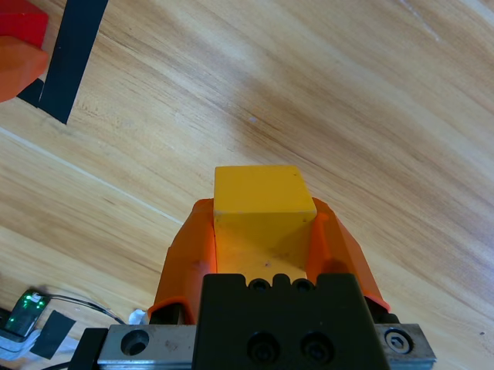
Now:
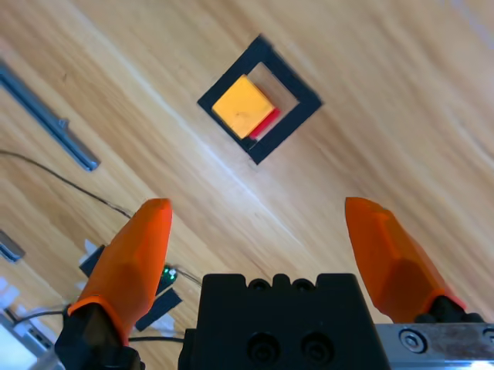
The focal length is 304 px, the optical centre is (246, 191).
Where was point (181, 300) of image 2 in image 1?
[72, 320]
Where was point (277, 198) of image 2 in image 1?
[122, 168]
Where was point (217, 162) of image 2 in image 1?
[5, 135]
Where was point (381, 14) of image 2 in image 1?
out of view
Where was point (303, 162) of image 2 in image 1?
[134, 98]
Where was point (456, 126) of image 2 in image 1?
out of view
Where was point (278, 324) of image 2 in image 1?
on the gripper
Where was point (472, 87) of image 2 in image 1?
out of view
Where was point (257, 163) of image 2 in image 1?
[65, 121]
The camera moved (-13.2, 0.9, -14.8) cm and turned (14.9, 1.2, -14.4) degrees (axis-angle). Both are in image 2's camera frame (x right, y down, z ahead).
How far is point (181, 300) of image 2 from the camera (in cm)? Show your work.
In image 1: (72, 320)
Lens distortion: small
Without the rotation = (72, 320) rotated by (-14.9, -1.2, 14.4) degrees = (-4, 369)
Parallax in x = -4 - 181 = -185 px
Pixels from centre = -4 - 246 = -250 px
Depth = (focal length × move right - pixels from centre × move ahead) / parallax = (304 × (-13.2) - (-250) × (-14.8)) / (-185) = (-4012.8 - 3700) / (-185) = -7712.8 / (-185) = 41.7 cm
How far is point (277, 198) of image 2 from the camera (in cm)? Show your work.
In image 1: (122, 168)
Lens distortion: small
Without the rotation = (122, 168) rotated by (-14.9, -1.2, 14.4) degrees = (114, 215)
Parallax in x = 114 - 277 = -163 px
Pixels from centre = 114 - 246 = -132 px
Depth = (focal length × move right - pixels from centre × move ahead) / parallax = (304 × (-13.2) - (-132) × (-14.8)) / (-163) = (-4012.8 - 1953.6) / (-163) = -5966.4 / (-163) = 36.6 cm
